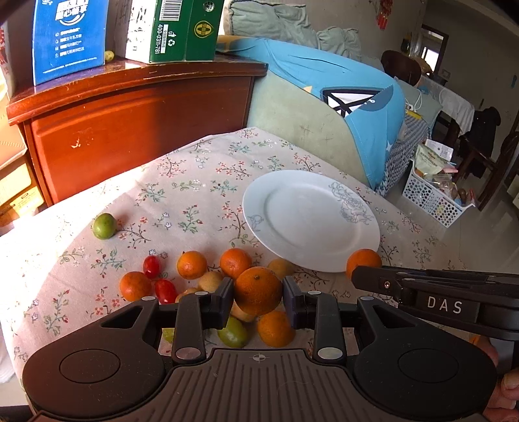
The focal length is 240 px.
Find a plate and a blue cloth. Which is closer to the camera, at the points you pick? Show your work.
Plate: at (311, 221), depth ≈ 33.8 cm
Blue cloth: at (341, 84), depth ≈ 37.4 cm
Comparison: 33.8 < 37.4
Closer: plate
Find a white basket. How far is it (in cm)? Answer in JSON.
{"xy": [431, 198], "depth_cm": 103.8}
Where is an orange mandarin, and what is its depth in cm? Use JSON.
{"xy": [257, 290], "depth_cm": 13.5}
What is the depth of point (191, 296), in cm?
9.9
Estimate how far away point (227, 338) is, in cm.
18.9
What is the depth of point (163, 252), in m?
0.260
